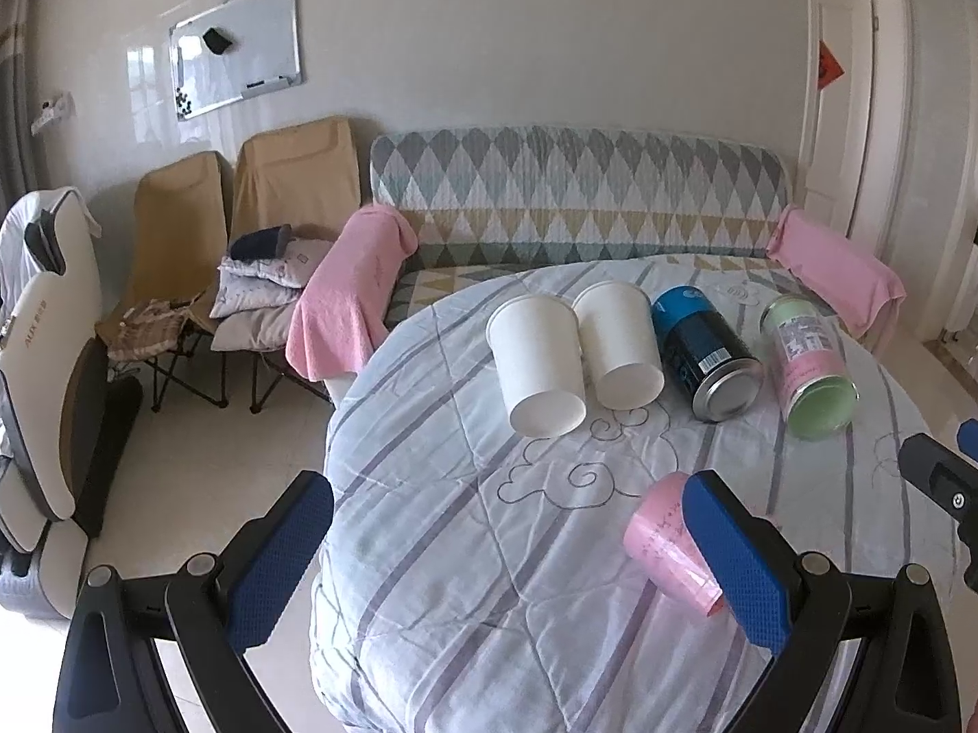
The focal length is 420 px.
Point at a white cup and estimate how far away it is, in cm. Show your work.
Pixel: (535, 329)
Edges: (522, 296), (560, 435)
Apparent size = sqrt((560 - 522)**2 + (435 - 296)**2) = 144 px
Actual size ~ 10.3 cm
Distance from the camera = focal length * actual size / apparent size = 420 * 10.3 / 144 = 30.0 cm
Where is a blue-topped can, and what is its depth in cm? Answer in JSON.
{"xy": [706, 356], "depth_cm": 27.9}
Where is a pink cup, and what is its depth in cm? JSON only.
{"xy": [657, 536], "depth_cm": 18.1}
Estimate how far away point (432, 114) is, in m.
1.278
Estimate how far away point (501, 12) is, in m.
1.081
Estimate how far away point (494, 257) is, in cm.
134.3
